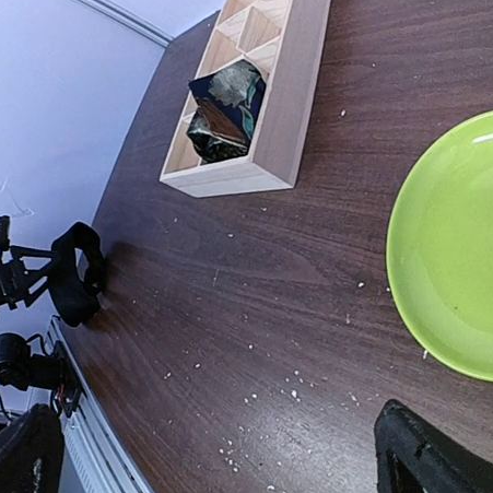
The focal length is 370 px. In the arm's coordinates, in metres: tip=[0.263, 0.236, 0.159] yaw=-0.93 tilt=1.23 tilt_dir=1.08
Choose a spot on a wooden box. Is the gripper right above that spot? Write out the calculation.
Wooden box: pixel (253, 20)
Going straight down, the gripper lands at: (418, 419)
Offset right in the image ~ -0.020 m
Offset up in the image ~ 0.419 m
Image right, in the arm's axes = (cos(yaw), sin(yaw)) = (cos(-0.93), sin(-0.93)) = (0.598, -0.802)
Image up, in the arm's axes = (-sin(yaw), cos(yaw)) = (0.802, 0.598)
Move = offset right * image right + offset up * image up = -0.020 * (0.598, -0.802) + 0.419 * (0.802, 0.598) = (0.324, 0.267) m
New position = tip + move = (0.263, 0.236) + (0.324, 0.267) = (0.587, 0.503) m
Length of the move = sqrt(0.324**2 + 0.267**2) = 0.420 m
Lined up (within 0.02 m)? 0.420 >= 0.02, so no
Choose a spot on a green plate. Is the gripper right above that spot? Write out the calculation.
Green plate: pixel (471, 255)
Going straight down, the gripper lands at: (418, 419)
Offset right in the image ~ 0.058 m
Offset up in the image ~ 0.079 m
Image right, in the arm's axes = (cos(yaw), sin(yaw)) = (cos(-0.93), sin(-0.93)) = (0.598, -0.802)
Image up, in the arm's axes = (-sin(yaw), cos(yaw)) = (0.802, 0.598)
Move = offset right * image right + offset up * image up = 0.058 * (0.598, -0.802) + 0.079 * (0.802, 0.598) = (0.098, 0.001) m
New position = tip + move = (0.263, 0.236) + (0.098, 0.001) = (0.361, 0.237) m
Length of the move = sqrt(0.098**2 + 0.001**2) = 0.098 m
Lined up (within 0.02 m)? 0.098 >= 0.02, so no
